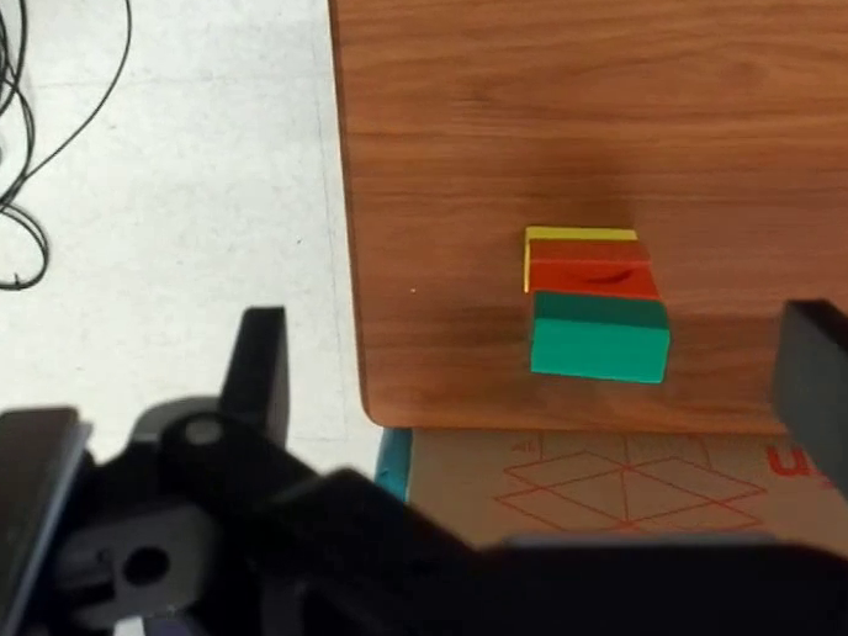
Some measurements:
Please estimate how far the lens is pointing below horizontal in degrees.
~62°.
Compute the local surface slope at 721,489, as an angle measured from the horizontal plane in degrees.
~83°.
